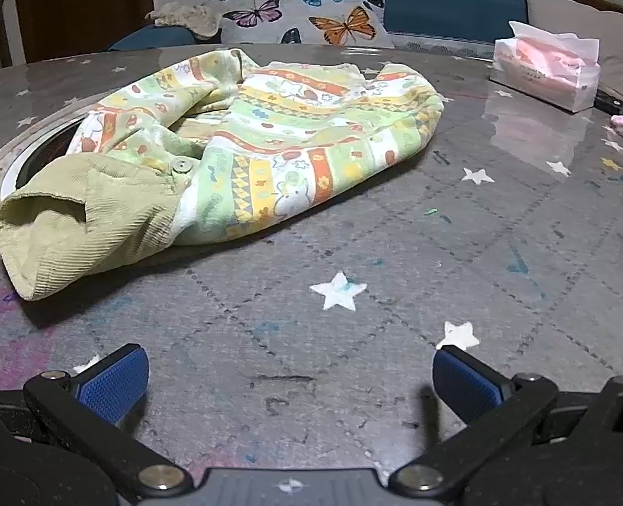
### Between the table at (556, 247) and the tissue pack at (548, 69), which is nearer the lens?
The table.

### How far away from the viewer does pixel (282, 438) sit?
146 millimeters.

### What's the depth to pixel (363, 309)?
198 millimeters.

